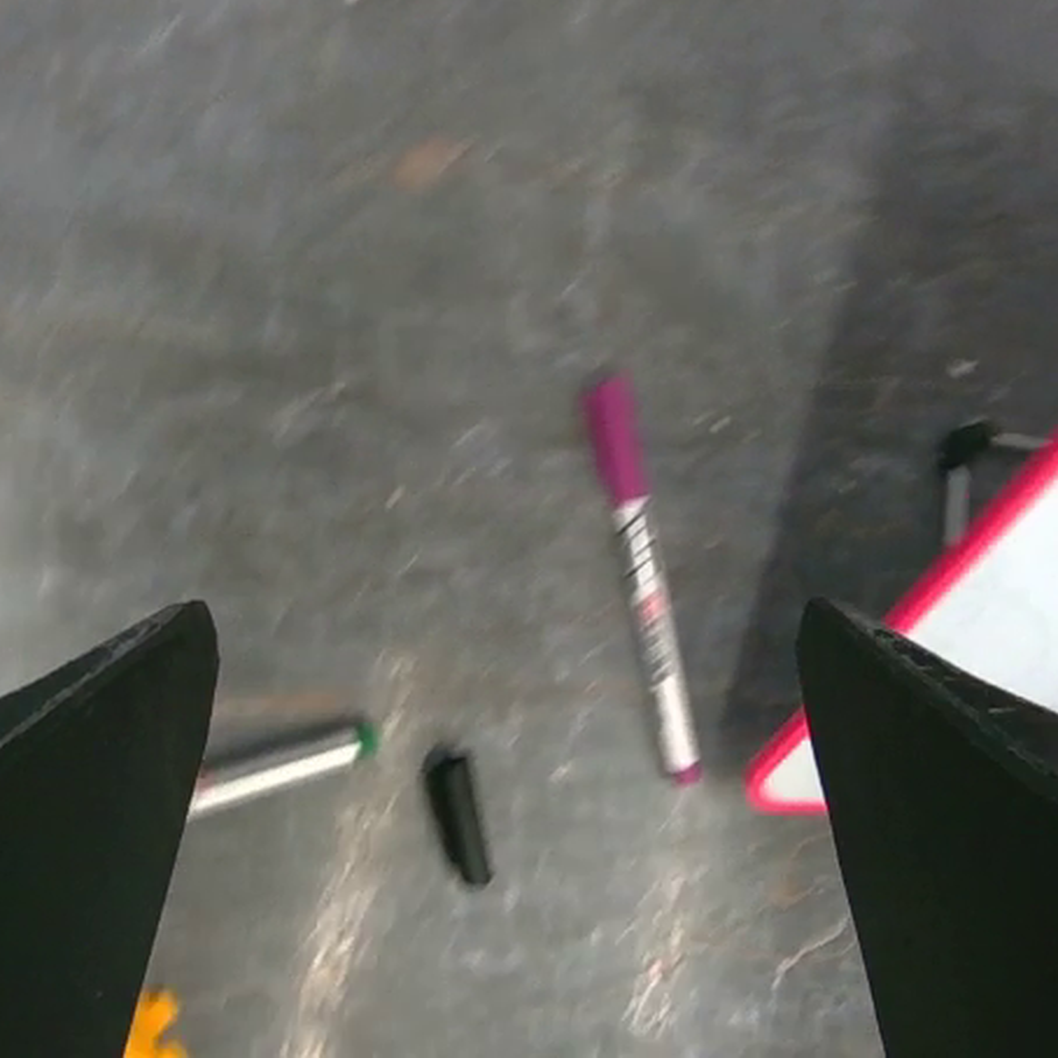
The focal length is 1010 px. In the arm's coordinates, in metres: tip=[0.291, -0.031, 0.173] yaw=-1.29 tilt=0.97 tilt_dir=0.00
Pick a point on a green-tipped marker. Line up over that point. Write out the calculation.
Green-tipped marker: pixel (301, 756)
Where the gripper would land: (302, 584)
Offset right in the picture ≈ -0.001 m
Offset up in the picture ≈ -0.050 m
Picture right, in the arm's axes = (cos(yaw), sin(yaw)) = (cos(-1.29), sin(-1.29)) = (0.277, -0.961)
Picture up, in the arm's axes = (-sin(yaw), cos(yaw)) = (0.961, 0.277)
Move = offset right × picture right + offset up × picture up = -0.001 × (0.277, -0.961) + (-0.050) × (0.961, 0.277) = (-0.048, -0.013) m
New position = tip + move = (0.291, -0.031) + (-0.048, -0.013) = (0.243, -0.044) m
Length of the move = √((-0.048)² + (-0.013)²) = 0.050 m
Lined up before moving (within 0.02 m)? 0.050 ≥ 0.02, so no
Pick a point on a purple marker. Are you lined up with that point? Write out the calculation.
Purple marker: pixel (609, 399)
Where the gripper would land: (302, 584)
Offset right in the picture ≈ 0.098 m
Offset up in the picture ≈ 0.059 m
Picture right, in the arm's axes = (cos(yaw), sin(yaw)) = (cos(-1.29), sin(-1.29)) = (0.277, -0.961)
Picture up, in the arm's axes = (-sin(yaw), cos(yaw)) = (0.961, 0.277)
Move = offset right × picture right + offset up × picture up = 0.098 × (0.277, -0.961) + 0.059 × (0.961, 0.277) = (0.084, -0.078) m
New position = tip + move = (0.291, -0.031) + (0.084, -0.078) = (0.375, -0.109) m
Length of the move = √(0.084² + (-0.078)²) = 0.115 m
Lined up (within 0.02 m)? 0.115 ≥ 0.02, so no
